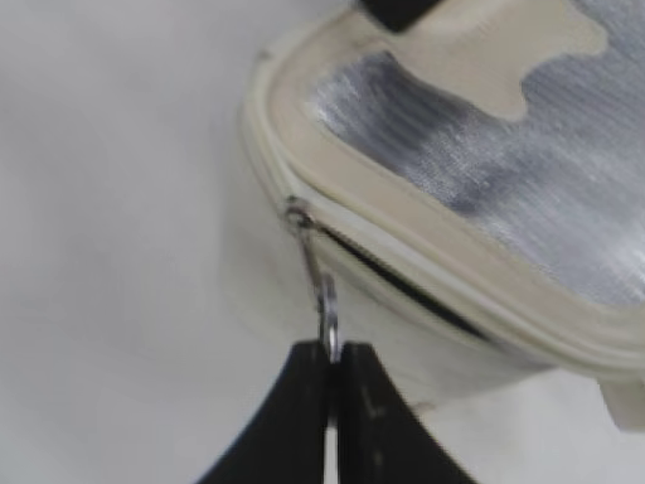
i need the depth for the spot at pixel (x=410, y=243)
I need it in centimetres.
13 centimetres.

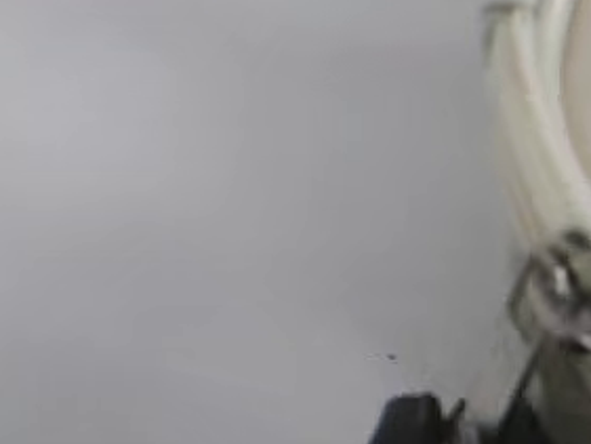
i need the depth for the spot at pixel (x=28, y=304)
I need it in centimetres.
26 centimetres.

